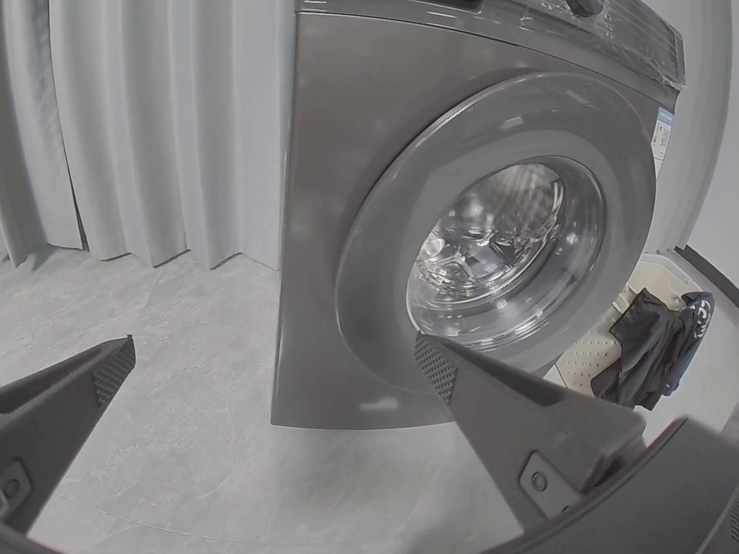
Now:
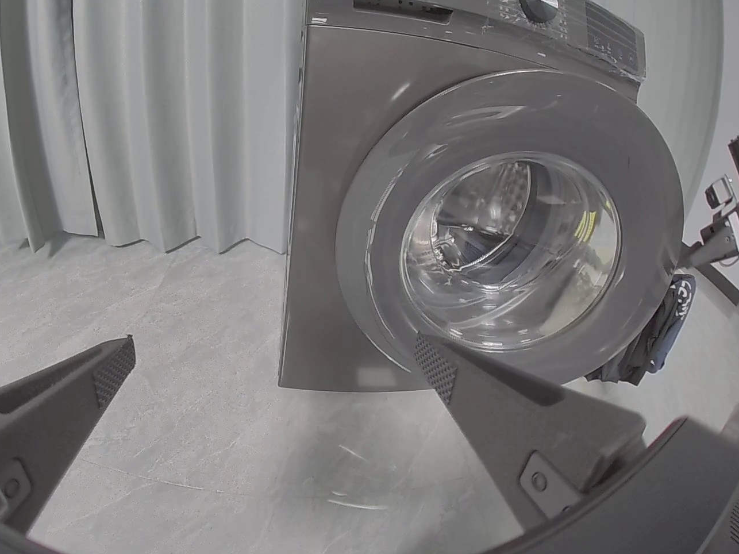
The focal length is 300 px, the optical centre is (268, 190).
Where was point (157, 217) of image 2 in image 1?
[143, 231]
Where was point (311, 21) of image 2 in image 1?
[302, 6]
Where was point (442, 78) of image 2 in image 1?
[471, 81]
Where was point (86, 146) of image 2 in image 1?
[67, 155]
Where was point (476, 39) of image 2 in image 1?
[512, 33]
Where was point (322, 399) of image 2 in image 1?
[318, 437]
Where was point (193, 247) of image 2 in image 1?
[182, 261]
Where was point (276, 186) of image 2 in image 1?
[270, 198]
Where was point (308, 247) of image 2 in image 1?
[300, 287]
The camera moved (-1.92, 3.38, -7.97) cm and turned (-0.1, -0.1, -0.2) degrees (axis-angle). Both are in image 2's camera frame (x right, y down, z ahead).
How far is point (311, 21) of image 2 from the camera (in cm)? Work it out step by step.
In image 1: (302, 6)
Lens distortion: too large to triangulate
Estimated depth ≈ 31.4 cm
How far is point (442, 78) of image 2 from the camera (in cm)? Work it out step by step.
In image 1: (471, 81)
Lens distortion: too large to triangulate
Estimated depth ≈ 32.1 cm
